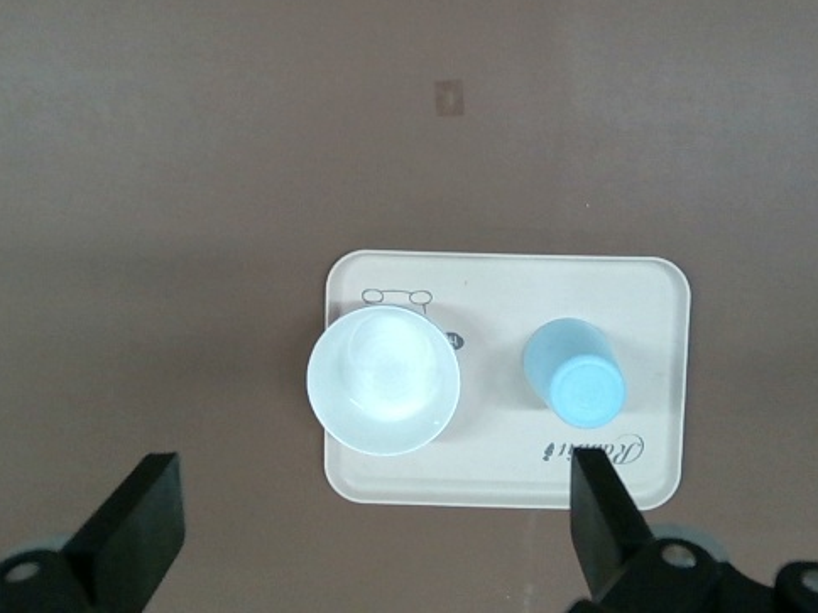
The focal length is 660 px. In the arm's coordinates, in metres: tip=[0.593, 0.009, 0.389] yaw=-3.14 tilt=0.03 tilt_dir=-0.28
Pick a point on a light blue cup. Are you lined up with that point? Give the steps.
Light blue cup: pixel (572, 368)
Spot straight below the gripper: (424, 251)
Error right in the picture: about 0.107 m
Error up in the picture: about -0.076 m
Picture right, in the arm's axes = (cos(yaw), sin(yaw)) = (cos(-3.14), sin(-3.14)) = (-1.000, -0.002)
Picture up, in the arm's axes = (-sin(yaw), cos(yaw)) = (0.002, -1.000)
Move = error right * picture right + error up * picture up = 0.107 * (-1.000, -0.002) + (-0.076) * (0.002, -1.000) = (-0.107, 0.076) m
New position = tip + move = (0.593, 0.009) + (-0.107, 0.076) = (0.486, 0.085) m
Length of the move = sqrt((-0.107)^2 + 0.076^2) = 0.131 m
Lined up (within 0.02 m)? 0.131 >= 0.02, so no
